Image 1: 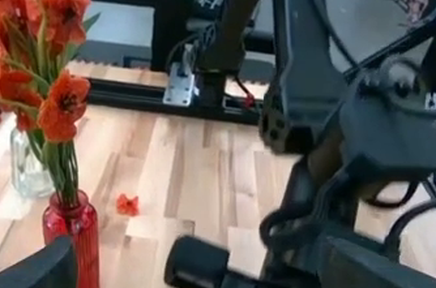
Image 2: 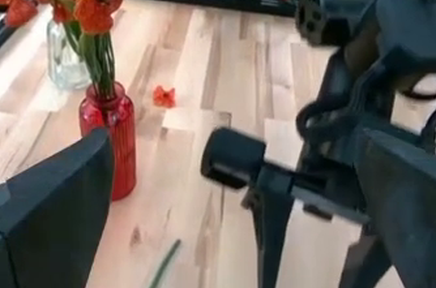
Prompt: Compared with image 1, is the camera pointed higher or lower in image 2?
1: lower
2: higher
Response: 1: lower

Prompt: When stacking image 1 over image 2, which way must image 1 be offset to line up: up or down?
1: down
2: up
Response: 2: up

